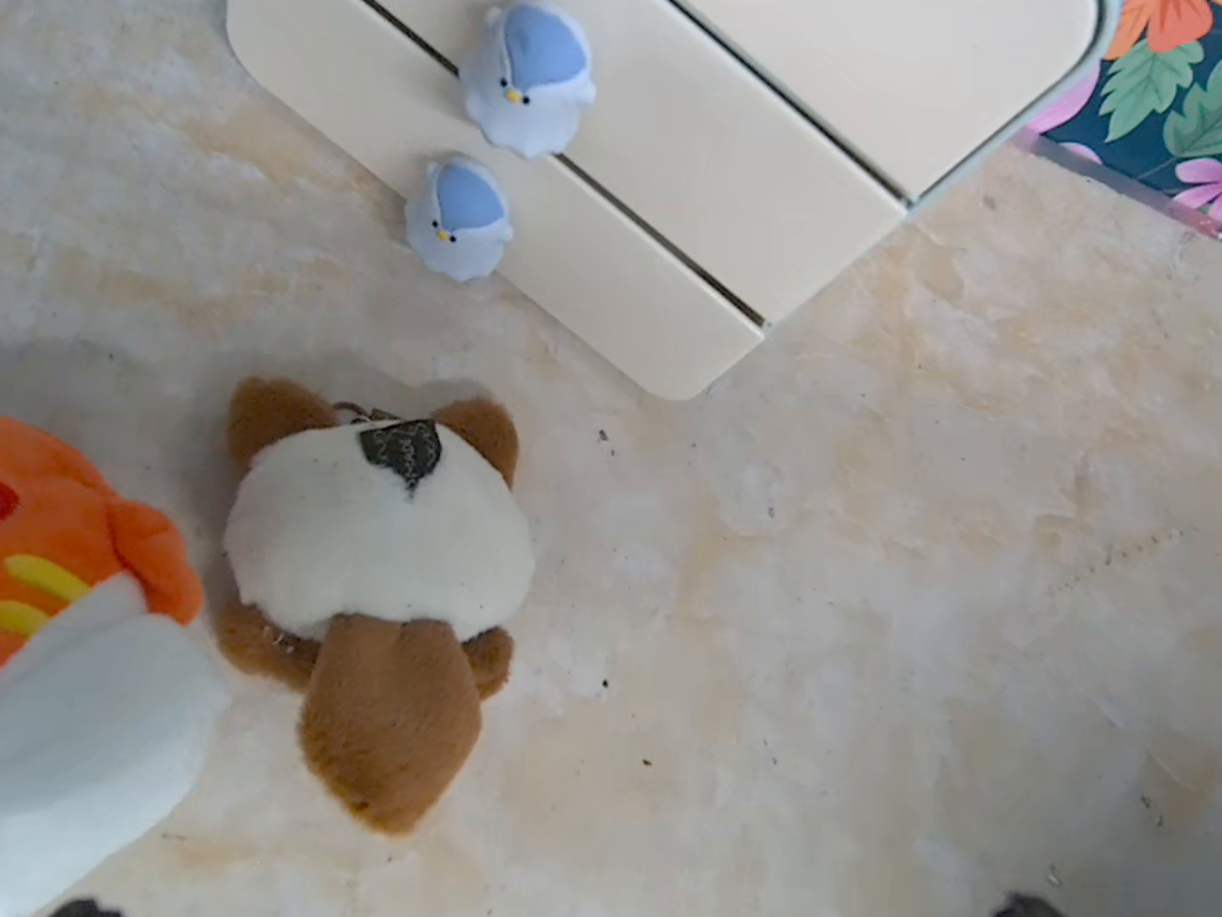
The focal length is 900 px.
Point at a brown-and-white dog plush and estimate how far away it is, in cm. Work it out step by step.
Location: (374, 523)
Endpoints: (361, 820), (385, 414)
Size in the image = √((385 - 361)² + (820 - 414)²) = 407 px
Actual size ≈ 8.7 cm
Distance = focal length × actual size / size in the image = 900 × 8.7 / 407 = 19.2 cm
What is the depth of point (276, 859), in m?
0.211
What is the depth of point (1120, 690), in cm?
32.5
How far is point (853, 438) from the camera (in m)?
0.319
